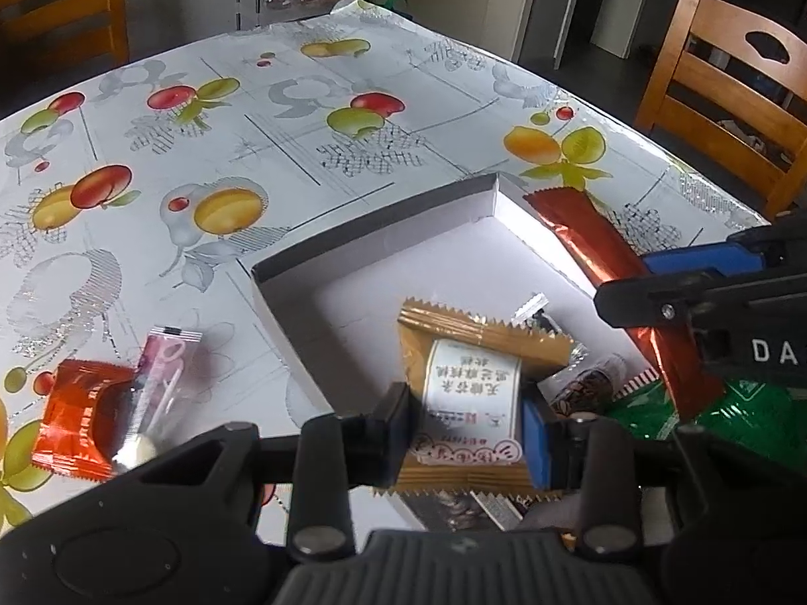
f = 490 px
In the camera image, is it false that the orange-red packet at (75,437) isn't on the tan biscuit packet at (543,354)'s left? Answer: yes
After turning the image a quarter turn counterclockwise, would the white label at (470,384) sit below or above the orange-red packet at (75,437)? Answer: above
